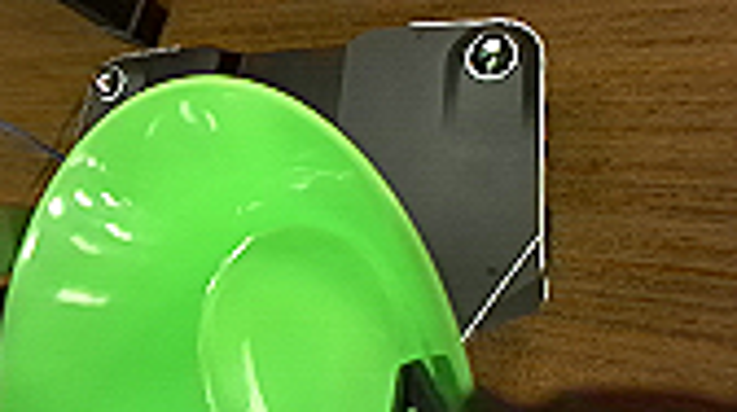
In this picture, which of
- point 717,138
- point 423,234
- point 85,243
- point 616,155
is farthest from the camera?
point 616,155

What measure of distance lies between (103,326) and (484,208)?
1.093 feet

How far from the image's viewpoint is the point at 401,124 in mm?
448

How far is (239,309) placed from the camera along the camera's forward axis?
0.177 metres

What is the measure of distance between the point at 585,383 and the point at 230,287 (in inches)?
25.17

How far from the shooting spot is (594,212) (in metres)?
0.637

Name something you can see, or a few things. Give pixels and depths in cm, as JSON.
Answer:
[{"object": "wide lime-green plastic bowl", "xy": [234, 256], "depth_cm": 18.2}]

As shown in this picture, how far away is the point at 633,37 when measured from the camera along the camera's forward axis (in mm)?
594

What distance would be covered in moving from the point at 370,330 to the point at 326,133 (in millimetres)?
76

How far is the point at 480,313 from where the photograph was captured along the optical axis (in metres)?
0.379

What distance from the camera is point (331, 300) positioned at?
6.36 inches

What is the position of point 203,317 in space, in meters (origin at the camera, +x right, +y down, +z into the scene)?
(-0.075, 0.052, 0.183)

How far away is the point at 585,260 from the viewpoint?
634 millimetres

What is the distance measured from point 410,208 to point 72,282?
31.1 cm

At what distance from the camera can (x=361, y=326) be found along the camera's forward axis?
0.153 meters

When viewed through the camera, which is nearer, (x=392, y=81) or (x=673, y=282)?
(x=392, y=81)

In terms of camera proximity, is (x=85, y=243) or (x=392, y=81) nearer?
(x=85, y=243)

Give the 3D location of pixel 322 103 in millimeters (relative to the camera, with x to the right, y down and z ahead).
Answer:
(-60, -137, 527)
